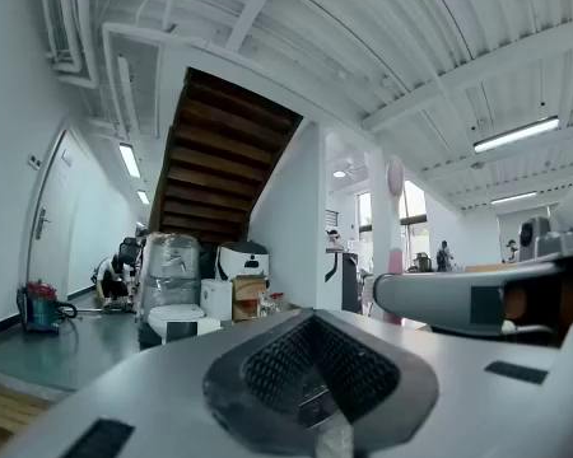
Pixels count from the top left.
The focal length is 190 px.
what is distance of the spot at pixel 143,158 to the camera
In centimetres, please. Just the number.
312.5
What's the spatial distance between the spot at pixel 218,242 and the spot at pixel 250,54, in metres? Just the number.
2.637
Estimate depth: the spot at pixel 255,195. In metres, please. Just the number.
2.729
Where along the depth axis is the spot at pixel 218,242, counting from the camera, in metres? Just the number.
3.135
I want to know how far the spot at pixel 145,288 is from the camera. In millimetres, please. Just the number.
1627
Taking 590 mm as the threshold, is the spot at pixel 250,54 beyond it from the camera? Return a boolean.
True
